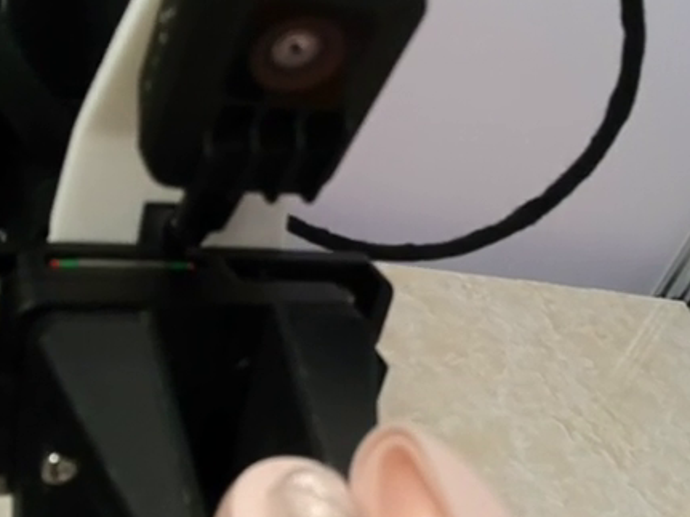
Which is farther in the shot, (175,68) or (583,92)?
(583,92)

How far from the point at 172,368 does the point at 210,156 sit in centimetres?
4.5

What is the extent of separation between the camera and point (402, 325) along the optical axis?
2.247ft

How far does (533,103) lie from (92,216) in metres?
0.641

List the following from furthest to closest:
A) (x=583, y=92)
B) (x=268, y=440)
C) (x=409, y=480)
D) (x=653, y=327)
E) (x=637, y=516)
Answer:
(x=653, y=327), (x=583, y=92), (x=637, y=516), (x=268, y=440), (x=409, y=480)

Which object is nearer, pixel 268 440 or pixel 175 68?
pixel 175 68

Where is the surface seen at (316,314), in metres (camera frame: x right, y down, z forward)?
(-0.006, 0.011, 0.157)

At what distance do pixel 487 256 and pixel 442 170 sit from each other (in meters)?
0.126

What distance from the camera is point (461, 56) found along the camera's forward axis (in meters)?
0.700

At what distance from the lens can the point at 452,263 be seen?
33.14 inches

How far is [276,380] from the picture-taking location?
0.149 m

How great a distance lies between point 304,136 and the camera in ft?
0.433

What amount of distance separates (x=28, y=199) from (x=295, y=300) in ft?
0.325

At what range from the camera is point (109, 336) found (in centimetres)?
13.4

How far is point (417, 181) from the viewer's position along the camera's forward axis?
30.38 inches

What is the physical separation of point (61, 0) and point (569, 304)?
680 mm

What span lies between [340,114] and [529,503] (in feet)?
1.609

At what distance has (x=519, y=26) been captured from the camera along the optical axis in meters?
0.693

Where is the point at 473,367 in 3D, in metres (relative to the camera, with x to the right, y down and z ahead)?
(0.106, 0.090, 0.669)

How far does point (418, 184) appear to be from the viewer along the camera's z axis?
0.775 meters

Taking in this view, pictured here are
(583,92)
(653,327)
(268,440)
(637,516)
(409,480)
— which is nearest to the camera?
(409,480)

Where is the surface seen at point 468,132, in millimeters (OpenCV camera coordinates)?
(114, -117, 749)

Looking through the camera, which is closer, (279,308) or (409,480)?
(409,480)
